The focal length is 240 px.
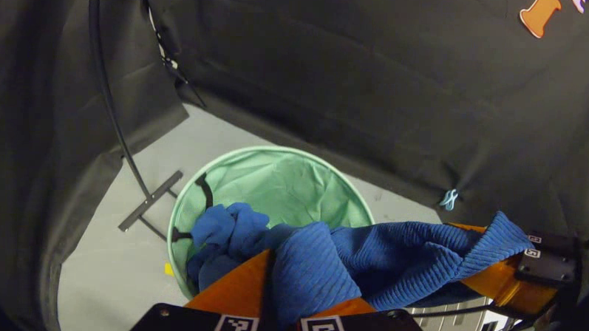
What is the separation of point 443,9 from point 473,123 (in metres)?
0.440

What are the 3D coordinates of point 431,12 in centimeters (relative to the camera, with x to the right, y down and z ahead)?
(36.9, -44.7, 41.8)

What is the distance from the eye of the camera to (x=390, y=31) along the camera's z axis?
500 mm

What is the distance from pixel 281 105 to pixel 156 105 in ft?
1.498

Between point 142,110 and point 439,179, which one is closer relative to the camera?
point 142,110

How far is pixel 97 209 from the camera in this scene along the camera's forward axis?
1.852 ft

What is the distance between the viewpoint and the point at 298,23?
542 millimetres

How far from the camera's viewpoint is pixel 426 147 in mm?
768

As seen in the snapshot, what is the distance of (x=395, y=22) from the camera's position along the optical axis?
476mm

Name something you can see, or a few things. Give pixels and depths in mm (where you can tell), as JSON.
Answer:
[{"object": "green laundry hamper", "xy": [289, 179]}, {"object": "blue knit garment", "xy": [400, 256], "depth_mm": 130}]

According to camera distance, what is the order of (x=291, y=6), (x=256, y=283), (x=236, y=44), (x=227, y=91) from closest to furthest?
1. (x=256, y=283)
2. (x=291, y=6)
3. (x=236, y=44)
4. (x=227, y=91)

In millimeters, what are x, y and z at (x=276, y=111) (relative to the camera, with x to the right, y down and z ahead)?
(-65, -215, 816)

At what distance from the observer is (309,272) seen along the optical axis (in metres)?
0.102

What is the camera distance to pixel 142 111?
0.677 metres

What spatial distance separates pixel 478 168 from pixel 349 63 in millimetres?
718

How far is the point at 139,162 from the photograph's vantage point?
0.681m

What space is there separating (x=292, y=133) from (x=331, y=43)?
0.409m

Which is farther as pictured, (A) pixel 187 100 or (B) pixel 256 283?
(A) pixel 187 100
